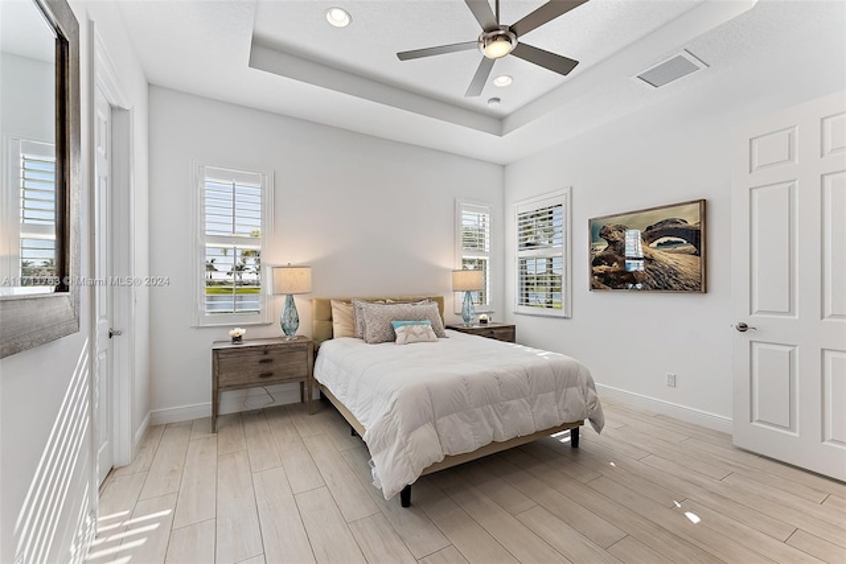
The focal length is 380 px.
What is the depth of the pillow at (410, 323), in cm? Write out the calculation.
Edges: (391, 325), (428, 320)
Actual size ~ 36.7 cm
Size in the image = sqrt((428 - 391)**2 + (325 - 320)**2) = 37 px
Distance = focal length * actual size / size in the image = 380 * 36.7 / 37 = 376.9 cm
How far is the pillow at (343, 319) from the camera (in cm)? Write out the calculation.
Edges: (341, 299), (344, 337)
Actual size ~ 38.0 cm
Size in the image = sqrt((344 - 341)**2 + (337 - 299)**2) = 38 px
Distance = focal length * actual size / size in the image = 380 * 38.0 / 38 = 380.0 cm
